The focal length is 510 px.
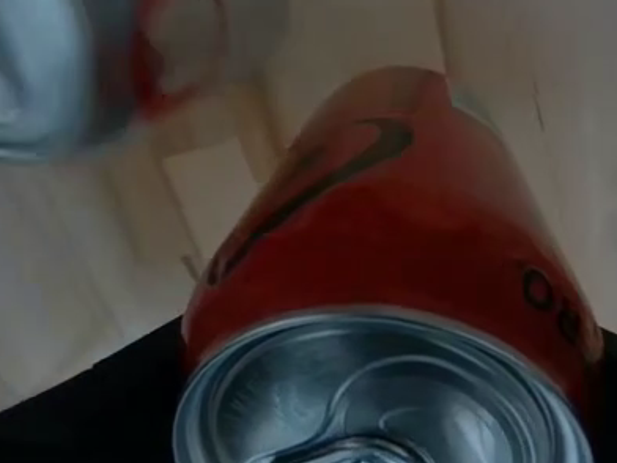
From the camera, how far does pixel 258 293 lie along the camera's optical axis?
0.228ft

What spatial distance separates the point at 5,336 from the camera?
1.042 ft

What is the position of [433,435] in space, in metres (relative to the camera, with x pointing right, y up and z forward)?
(0.018, -0.029, 0.070)

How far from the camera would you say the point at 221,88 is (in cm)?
21.9

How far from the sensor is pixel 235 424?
0.246 feet

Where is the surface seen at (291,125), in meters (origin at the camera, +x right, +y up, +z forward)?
(-0.007, 0.045, 0.218)

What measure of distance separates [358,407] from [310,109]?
6.32 inches

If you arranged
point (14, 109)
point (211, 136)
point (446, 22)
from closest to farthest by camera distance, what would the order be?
1. point (14, 109)
2. point (446, 22)
3. point (211, 136)

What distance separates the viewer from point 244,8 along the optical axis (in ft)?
0.663

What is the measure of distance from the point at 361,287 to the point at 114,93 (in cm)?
7.1

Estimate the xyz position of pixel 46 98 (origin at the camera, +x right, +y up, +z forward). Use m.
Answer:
(-0.052, 0.026, 0.103)

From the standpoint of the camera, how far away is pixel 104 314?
0.952ft

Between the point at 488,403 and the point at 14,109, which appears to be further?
the point at 14,109

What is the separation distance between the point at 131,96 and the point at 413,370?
82 mm

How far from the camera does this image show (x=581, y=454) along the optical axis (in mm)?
67

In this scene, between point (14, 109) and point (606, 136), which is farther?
point (606, 136)

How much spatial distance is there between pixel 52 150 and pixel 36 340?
9.70 inches

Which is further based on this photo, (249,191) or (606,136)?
(249,191)

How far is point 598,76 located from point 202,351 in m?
0.180

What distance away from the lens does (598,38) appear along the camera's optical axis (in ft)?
0.582

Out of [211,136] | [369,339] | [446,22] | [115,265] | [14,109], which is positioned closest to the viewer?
[369,339]

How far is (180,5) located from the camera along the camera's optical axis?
0.116m
